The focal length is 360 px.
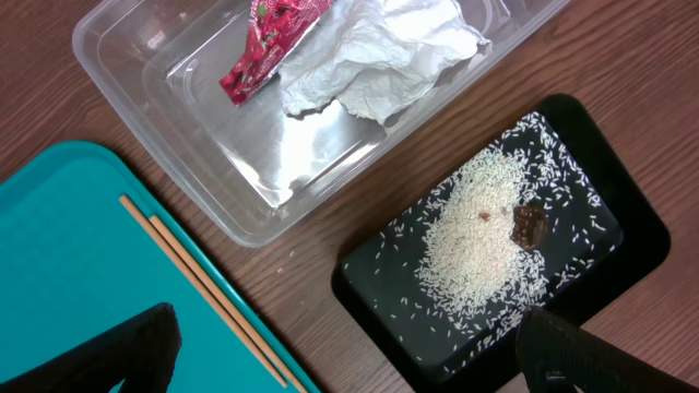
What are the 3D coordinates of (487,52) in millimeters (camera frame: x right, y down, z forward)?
(129, -129, 321)

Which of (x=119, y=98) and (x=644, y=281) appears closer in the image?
(x=119, y=98)

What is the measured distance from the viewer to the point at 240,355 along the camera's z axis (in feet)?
1.137

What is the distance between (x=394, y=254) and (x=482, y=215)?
9.3 cm

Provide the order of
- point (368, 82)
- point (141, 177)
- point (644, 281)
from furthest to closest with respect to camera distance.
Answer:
point (644, 281) > point (141, 177) > point (368, 82)

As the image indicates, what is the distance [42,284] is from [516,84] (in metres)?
0.491

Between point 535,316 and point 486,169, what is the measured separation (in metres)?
0.274

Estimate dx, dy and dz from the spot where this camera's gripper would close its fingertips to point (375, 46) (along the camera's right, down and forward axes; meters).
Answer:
(0.022, -0.147, 0.173)

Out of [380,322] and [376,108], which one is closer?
[376,108]

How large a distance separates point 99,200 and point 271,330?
203 mm

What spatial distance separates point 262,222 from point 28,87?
0.245 m

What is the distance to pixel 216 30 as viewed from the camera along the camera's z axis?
316 mm

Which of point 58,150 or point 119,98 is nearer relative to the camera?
point 119,98

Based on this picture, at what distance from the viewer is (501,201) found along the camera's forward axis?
344 millimetres

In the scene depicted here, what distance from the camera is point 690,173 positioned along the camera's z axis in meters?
0.355

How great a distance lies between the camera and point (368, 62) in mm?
270

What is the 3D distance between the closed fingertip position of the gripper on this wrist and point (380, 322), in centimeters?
27.4

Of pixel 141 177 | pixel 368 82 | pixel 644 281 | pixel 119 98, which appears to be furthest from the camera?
pixel 644 281

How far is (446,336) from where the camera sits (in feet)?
1.165

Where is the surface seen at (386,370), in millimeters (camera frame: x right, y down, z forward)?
(40, 179, 359)

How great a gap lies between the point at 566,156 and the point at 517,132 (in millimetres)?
56

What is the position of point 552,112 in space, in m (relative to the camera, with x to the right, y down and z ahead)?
(0.196, -0.078, 0.335)

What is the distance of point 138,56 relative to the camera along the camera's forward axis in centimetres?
28.3

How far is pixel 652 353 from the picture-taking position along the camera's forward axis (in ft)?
1.214

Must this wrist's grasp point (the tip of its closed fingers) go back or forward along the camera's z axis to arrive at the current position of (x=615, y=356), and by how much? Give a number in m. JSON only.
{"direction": "back", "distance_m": 0.030}

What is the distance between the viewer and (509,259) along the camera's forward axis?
0.350 metres

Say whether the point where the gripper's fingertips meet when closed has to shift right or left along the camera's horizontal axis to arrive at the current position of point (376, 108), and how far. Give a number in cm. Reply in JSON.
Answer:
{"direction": "right", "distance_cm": 2.7}
